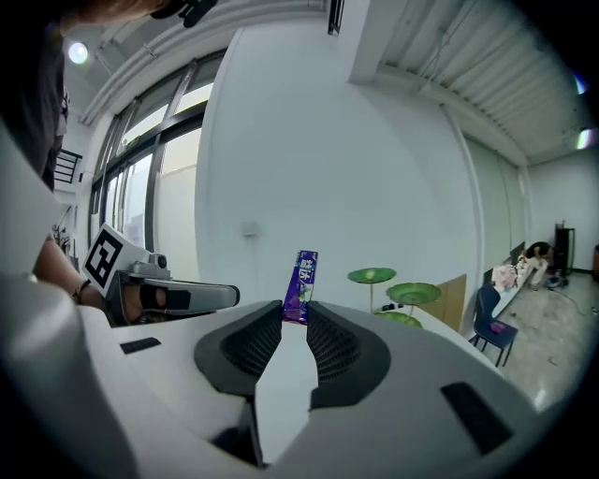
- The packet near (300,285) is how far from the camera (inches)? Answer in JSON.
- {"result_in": 5}
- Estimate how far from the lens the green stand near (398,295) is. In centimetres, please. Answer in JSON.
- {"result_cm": 44}
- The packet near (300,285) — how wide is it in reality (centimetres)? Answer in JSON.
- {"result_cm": 2}
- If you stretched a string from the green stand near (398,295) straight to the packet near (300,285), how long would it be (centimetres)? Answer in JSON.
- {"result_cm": 53}
